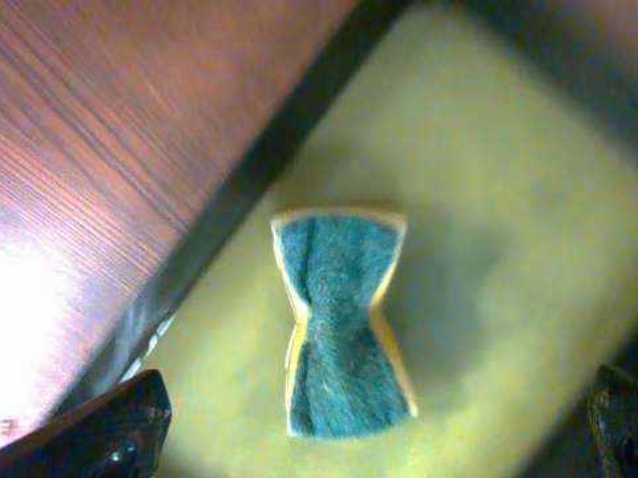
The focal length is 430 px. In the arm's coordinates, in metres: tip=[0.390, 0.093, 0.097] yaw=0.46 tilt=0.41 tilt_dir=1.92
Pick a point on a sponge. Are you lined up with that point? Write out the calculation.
Sponge: pixel (338, 244)
Spot straight below the gripper: (370, 315)
Offset right in the picture ≈ -0.013 m
Offset up in the picture ≈ 0.029 m
Picture right, in the arm's axes = (cos(yaw), sin(yaw)) = (cos(0.46), sin(0.46)) = (0.896, 0.444)
Picture up, in the arm's axes = (-sin(yaw), cos(yaw)) = (-0.444, 0.896)
Move = offset right · picture right + offset up · picture up = -0.013 · (0.896, 0.444) + 0.029 · (-0.444, 0.896) = (-0.025, 0.020) m
New position = tip + move = (0.390, 0.093) + (-0.025, 0.020) = (0.365, 0.113) m
Distance to move = √((-0.025)² + 0.020²) = 0.032 m
Lined up (within 0.02 m)? 0.032 ≥ 0.02, so no
